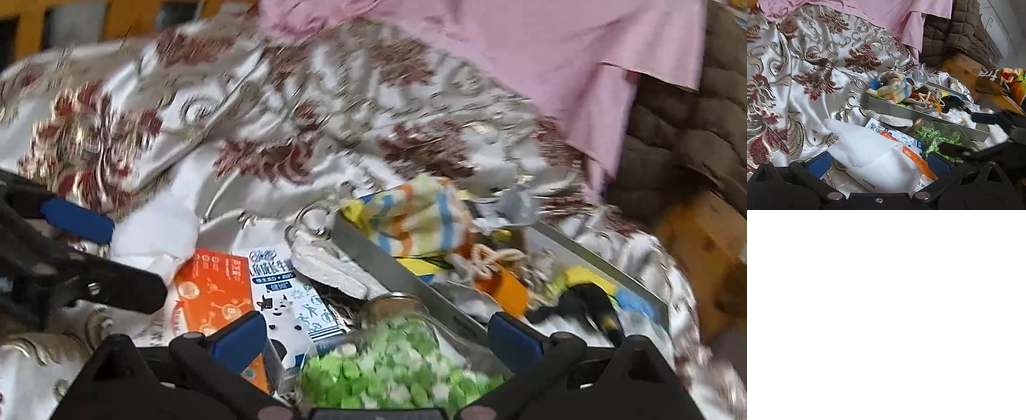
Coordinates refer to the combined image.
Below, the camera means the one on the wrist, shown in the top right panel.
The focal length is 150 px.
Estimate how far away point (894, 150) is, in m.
0.164
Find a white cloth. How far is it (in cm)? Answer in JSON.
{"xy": [869, 155], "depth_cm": 15.3}
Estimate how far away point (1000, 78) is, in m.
0.503
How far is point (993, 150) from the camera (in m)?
0.125
